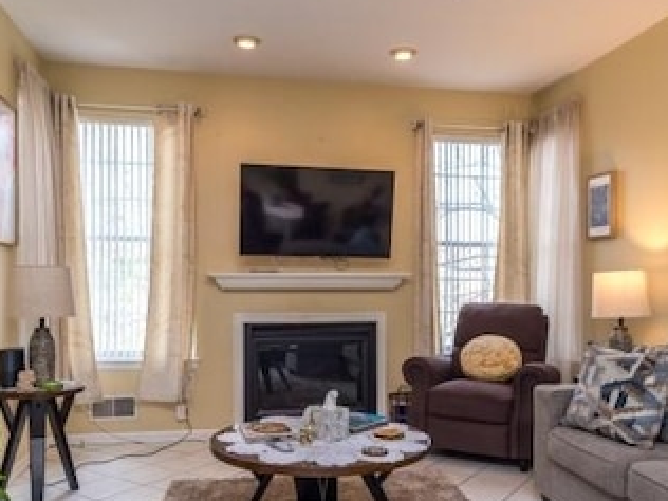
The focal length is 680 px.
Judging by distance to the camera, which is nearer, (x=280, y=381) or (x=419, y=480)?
(x=419, y=480)

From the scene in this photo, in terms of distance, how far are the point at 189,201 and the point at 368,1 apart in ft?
6.49

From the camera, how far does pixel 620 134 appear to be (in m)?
4.16

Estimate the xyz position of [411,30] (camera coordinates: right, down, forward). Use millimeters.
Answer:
(467, -1288, 4063)

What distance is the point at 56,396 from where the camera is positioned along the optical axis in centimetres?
359

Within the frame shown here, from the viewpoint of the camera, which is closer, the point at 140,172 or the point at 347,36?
the point at 347,36

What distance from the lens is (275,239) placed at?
16.5 feet

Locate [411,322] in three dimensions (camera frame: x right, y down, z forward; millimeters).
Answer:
(603, 555, 5198)

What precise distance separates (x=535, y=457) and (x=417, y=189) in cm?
239

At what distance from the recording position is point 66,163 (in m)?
4.86

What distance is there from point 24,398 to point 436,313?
275 centimetres

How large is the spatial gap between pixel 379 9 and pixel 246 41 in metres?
0.96

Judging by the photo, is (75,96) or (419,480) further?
(75,96)

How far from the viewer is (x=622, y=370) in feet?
9.88

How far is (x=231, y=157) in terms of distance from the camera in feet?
16.8

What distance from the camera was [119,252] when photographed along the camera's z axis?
199 inches

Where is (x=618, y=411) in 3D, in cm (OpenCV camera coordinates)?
(127, 72, 290)

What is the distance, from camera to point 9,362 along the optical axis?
147 inches

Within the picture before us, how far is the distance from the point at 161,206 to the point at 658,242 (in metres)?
3.30

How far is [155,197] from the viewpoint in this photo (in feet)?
16.4

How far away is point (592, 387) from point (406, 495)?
114 centimetres
